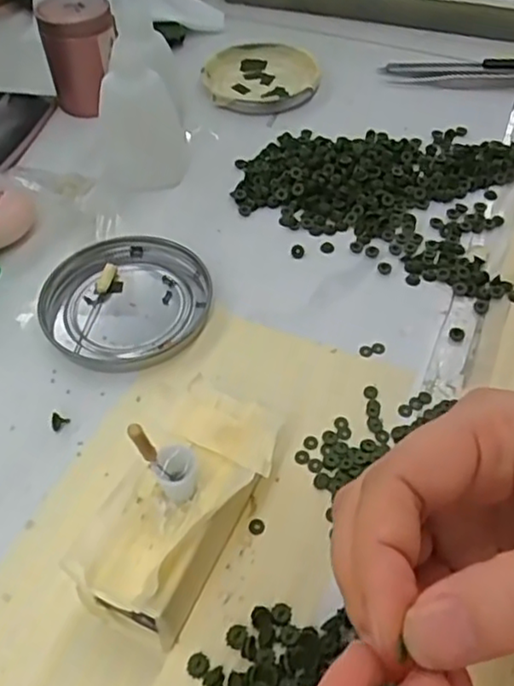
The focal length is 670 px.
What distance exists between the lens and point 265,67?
18.21 inches

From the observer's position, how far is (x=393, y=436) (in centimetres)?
27.6

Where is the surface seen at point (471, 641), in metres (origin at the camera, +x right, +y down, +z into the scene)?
(0.048, 0.067, 0.153)

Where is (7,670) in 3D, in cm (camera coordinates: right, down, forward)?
(-8.1, 10.6, 22.9)

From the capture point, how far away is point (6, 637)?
0.770 ft

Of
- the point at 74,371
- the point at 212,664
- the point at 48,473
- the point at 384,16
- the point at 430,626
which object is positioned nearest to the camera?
the point at 430,626

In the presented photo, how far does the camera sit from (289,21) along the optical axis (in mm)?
510

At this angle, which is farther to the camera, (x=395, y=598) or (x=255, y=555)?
(x=255, y=555)

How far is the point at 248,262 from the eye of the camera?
346mm

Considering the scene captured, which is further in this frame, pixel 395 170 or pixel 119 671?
pixel 395 170

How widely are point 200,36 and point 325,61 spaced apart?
0.339ft

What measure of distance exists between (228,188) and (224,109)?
0.277ft

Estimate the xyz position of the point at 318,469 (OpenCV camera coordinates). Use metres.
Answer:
(0.025, 0.050, 0.268)

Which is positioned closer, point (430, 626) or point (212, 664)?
point (430, 626)

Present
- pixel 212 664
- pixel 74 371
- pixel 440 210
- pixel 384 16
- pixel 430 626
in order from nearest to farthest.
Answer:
pixel 430 626, pixel 212 664, pixel 74 371, pixel 440 210, pixel 384 16

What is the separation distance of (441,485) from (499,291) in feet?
0.55

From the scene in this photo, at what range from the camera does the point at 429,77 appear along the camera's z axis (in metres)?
0.45

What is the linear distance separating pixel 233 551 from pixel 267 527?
0.01 m

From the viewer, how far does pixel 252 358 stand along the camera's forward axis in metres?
0.30

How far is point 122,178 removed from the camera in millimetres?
379

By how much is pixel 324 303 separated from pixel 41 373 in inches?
5.28

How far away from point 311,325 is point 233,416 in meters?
0.09

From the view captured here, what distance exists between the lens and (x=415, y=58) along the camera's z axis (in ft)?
1.54
